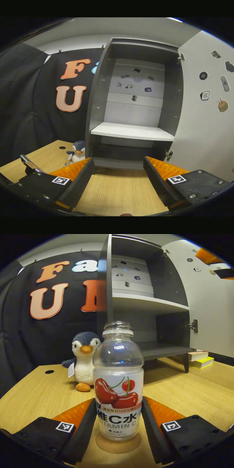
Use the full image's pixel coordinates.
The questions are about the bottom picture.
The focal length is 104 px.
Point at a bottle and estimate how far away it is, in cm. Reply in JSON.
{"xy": [118, 387], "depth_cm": 10.3}
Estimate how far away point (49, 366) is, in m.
0.590
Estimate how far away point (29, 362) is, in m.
0.570
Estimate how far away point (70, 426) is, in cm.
6.4
